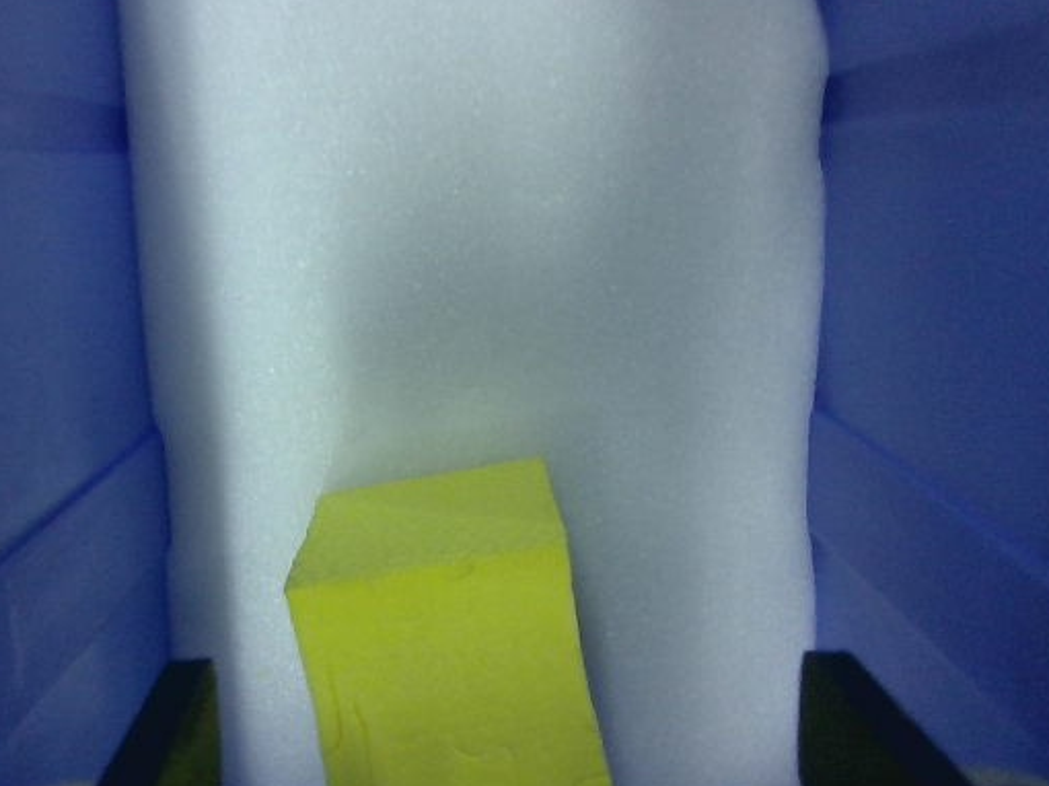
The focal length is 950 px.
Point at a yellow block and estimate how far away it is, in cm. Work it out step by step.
Location: (451, 655)
Opposite edges: (310, 688), (579, 638)
Apparent size = sqrt((579 - 310)**2 + (688 - 638)**2) = 274 px
Actual size ~ 5.4 cm
Depth = focal length * actual size / apparent size = 950 * 5.4 / 274 = 18.7 cm
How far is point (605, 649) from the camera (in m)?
0.243
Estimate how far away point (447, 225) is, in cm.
22.8
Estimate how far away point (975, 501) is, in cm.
17.0
